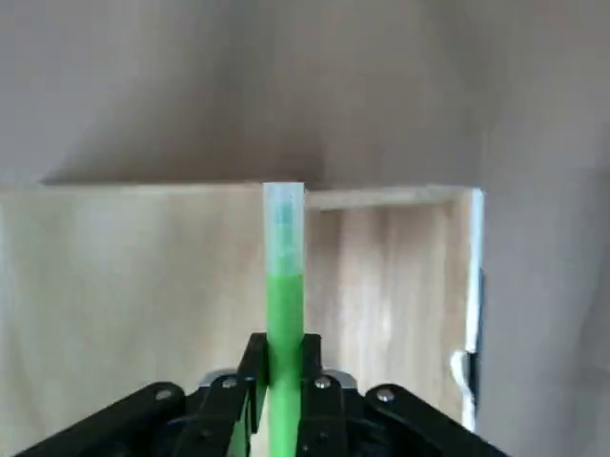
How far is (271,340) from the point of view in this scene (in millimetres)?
140

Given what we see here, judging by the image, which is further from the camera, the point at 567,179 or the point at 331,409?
the point at 567,179

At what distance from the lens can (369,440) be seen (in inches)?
3.94

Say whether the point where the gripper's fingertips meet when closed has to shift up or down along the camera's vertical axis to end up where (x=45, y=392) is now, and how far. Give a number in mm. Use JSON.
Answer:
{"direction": "down", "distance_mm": 48}

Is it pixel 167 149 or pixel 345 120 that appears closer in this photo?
pixel 167 149

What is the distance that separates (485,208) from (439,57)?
0.20 meters

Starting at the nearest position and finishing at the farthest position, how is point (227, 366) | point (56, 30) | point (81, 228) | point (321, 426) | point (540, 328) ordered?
1. point (321, 426)
2. point (81, 228)
3. point (227, 366)
4. point (56, 30)
5. point (540, 328)

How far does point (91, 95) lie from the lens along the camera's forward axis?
38.4 cm

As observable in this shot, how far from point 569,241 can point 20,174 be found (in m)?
0.69

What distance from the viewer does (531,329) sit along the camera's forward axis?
1.744 feet

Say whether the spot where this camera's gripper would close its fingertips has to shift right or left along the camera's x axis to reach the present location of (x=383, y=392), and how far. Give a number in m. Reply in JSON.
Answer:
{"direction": "right", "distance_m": 0.030}

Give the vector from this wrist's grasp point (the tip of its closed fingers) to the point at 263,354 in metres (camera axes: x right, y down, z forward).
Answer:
(-0.007, -0.007, -0.021)

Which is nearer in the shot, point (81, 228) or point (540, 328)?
point (81, 228)

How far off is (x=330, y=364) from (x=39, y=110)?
0.41 meters

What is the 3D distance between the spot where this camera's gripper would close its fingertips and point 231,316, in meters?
0.10

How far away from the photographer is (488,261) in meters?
0.50

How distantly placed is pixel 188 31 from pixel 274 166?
0.17 m

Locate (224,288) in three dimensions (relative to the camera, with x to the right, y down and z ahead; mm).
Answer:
(-53, 35, 240)

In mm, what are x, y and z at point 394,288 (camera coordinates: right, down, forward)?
(95, 59, 402)

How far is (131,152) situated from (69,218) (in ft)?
0.69

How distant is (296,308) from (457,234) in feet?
0.65

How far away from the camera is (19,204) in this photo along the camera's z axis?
20.7 cm

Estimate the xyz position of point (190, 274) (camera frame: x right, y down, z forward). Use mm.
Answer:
(-74, 26, 235)

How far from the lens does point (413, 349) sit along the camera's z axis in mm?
381

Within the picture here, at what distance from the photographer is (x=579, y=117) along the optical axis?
19.27 inches

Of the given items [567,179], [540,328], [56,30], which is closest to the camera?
[56,30]

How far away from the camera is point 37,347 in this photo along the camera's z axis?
221 mm
